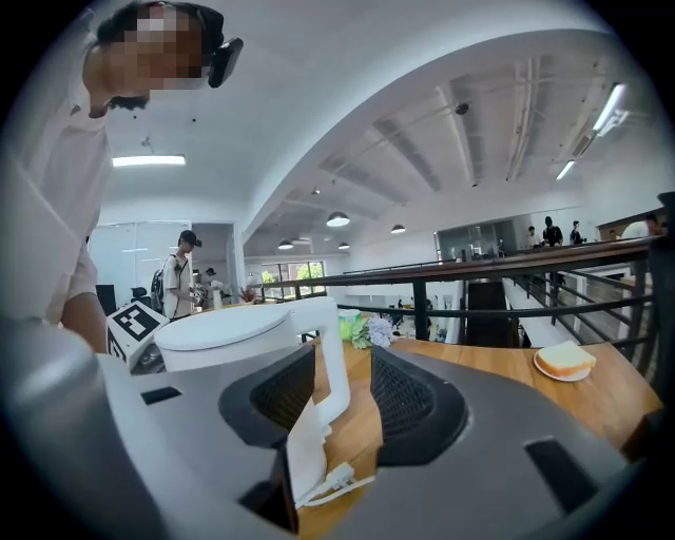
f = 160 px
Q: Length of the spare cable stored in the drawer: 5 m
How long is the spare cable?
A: 5 m
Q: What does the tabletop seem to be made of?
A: The tabletop seems to be made of wood.
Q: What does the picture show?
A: It shows a fisheye view of a gripper at a white appliance on a wooden table in a large, bright room with people around.
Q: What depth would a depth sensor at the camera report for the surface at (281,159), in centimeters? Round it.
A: 176cm.
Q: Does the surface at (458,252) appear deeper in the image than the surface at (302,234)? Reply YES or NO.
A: NO.
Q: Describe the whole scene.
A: A gripper with dark, textured fingers is in front of a white lidded appliance with a handle on a wooden table, with bread on a plate and some flowers nearby. A person in a white top and head-worn gear leans in at the left. Behind them is a bright, open indoor space with railings, ceiling lights and several people in the background.
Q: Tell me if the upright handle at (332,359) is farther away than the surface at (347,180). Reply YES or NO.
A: NO.
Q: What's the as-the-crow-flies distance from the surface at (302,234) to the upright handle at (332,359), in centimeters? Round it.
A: 608cm.
